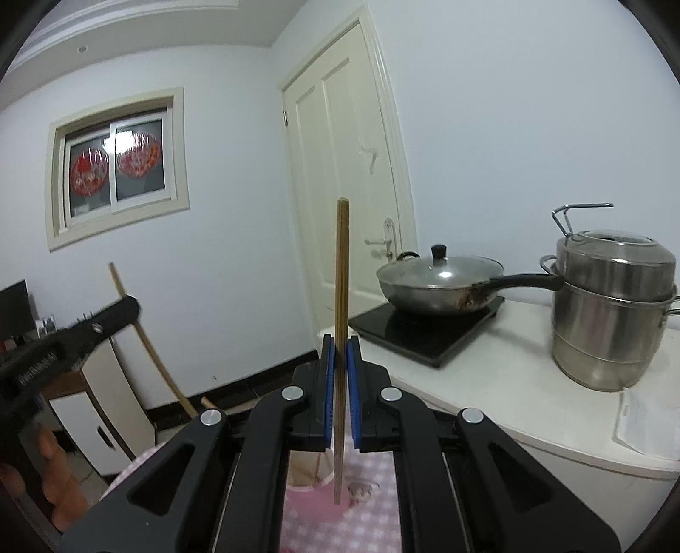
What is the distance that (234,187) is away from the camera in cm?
147.4

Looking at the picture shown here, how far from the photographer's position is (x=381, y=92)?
0.841m

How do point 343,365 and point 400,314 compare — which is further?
point 400,314

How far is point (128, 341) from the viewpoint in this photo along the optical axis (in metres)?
1.186

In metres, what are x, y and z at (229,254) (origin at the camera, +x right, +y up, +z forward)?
(-0.668, 0.147, 1.515)

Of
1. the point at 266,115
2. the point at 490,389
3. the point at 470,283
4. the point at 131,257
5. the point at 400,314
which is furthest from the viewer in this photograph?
the point at 266,115

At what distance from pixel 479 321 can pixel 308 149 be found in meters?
1.286

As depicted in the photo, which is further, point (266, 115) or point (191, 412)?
point (266, 115)

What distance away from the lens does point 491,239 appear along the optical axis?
69.2 cm

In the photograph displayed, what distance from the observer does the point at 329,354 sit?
10.2 centimetres

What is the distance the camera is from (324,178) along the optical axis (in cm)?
132.1

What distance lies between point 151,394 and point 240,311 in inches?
34.10

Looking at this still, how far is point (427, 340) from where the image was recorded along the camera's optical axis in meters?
0.494

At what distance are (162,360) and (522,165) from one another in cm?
196.8

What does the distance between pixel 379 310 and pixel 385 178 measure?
572mm

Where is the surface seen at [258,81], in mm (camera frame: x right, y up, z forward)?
(-567, 1392, 1418)

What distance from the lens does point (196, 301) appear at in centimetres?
142.9
